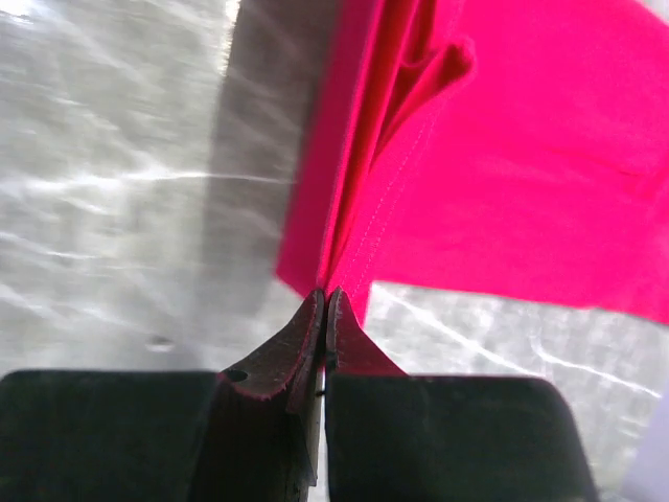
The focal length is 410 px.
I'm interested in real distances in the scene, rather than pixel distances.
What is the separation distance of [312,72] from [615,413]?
1.763 ft

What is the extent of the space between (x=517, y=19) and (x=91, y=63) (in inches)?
9.15

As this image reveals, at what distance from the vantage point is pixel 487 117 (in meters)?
0.257

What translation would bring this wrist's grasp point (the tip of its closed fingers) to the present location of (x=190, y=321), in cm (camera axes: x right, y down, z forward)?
(-7.4, 1.9, 6.4)

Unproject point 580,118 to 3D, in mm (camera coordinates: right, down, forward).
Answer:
(173, -95, 296)

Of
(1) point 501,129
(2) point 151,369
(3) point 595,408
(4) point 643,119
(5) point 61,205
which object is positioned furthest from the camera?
(3) point 595,408

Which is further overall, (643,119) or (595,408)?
(595,408)

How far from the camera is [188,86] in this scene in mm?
181

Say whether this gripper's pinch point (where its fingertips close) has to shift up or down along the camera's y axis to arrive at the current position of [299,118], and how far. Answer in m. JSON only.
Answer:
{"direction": "up", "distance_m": 0.084}

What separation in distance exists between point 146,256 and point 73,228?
3.2 centimetres

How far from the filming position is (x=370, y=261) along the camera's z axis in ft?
0.785

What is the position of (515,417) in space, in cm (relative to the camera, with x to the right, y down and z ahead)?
(1.3, 1.3, 3.1)

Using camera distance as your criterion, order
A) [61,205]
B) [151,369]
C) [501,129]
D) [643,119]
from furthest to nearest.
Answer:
[643,119], [501,129], [151,369], [61,205]

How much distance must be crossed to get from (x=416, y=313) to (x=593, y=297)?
20.1 centimetres

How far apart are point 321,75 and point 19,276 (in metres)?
0.164

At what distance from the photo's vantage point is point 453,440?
0.030 m

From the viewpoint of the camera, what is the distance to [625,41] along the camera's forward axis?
0.294m

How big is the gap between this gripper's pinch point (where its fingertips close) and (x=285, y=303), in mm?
93

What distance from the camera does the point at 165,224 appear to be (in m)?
0.194

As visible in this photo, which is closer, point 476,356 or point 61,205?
point 61,205

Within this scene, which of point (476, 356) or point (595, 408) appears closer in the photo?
point (476, 356)

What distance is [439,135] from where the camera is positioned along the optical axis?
239mm

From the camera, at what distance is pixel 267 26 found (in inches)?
7.42

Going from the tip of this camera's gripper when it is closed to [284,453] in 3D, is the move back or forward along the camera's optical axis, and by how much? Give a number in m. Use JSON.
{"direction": "back", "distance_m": 0.090}

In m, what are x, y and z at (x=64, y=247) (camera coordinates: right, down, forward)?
(-0.121, -0.001, 0.177)

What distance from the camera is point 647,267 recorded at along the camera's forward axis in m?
0.398

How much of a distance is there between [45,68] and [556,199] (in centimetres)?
32.1
